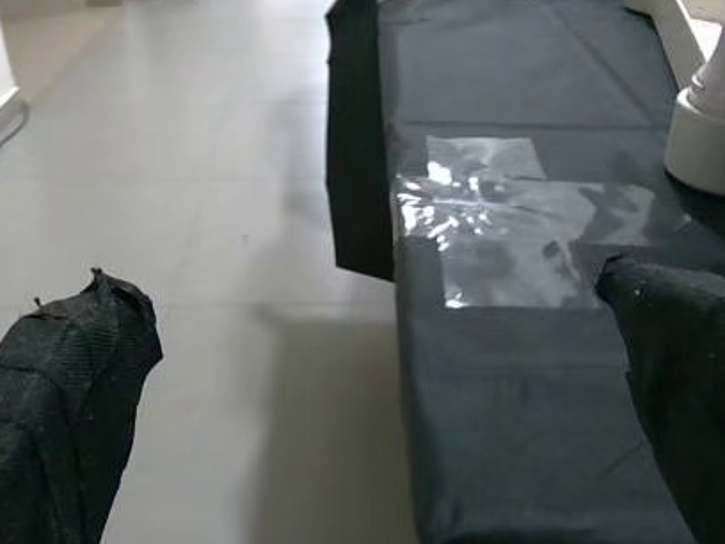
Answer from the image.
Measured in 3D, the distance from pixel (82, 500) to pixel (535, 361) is 18.7 centimetres.
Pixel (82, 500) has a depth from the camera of 7.7 centimetres.
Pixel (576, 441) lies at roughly 21.4 centimetres from the camera.
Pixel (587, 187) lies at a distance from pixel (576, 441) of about 16.9 centimetres.
